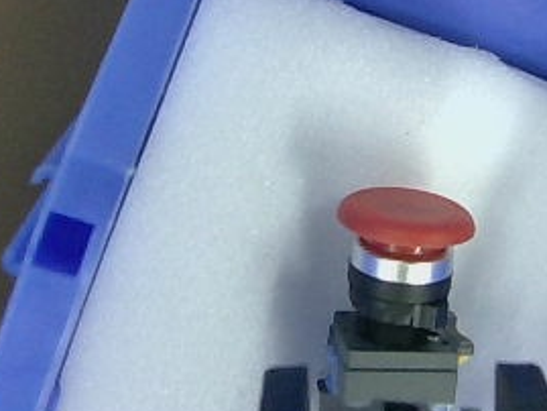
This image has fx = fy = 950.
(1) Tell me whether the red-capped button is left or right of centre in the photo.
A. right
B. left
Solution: A
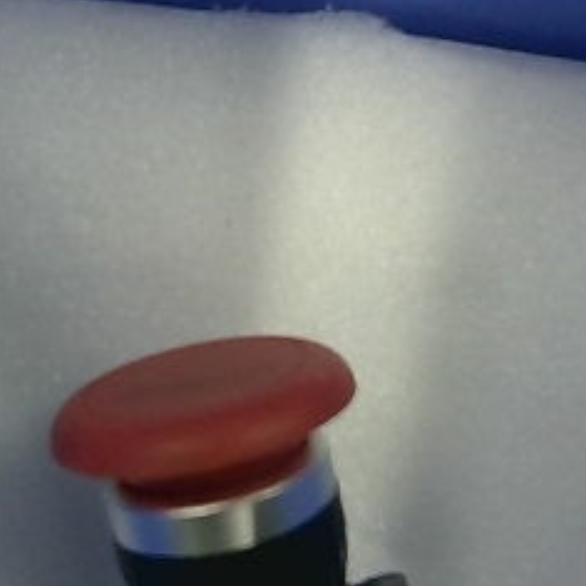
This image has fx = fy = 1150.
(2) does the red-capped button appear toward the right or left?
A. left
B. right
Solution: A
